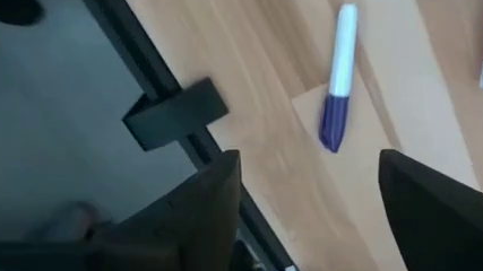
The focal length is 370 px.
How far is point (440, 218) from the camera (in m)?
0.073
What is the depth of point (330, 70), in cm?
21.5
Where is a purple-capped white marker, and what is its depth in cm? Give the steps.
Position in the image: (336, 79)
Edges: (329, 149), (352, 3)
Size in the image = √((352 - 329)² + (149 - 3)²) = 148 px
Physical size ≈ 8.6 cm
Distance = focal length × physical size / size in the image = 370 × 8.6 / 148 = 21.5 cm
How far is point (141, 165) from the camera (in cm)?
90.4
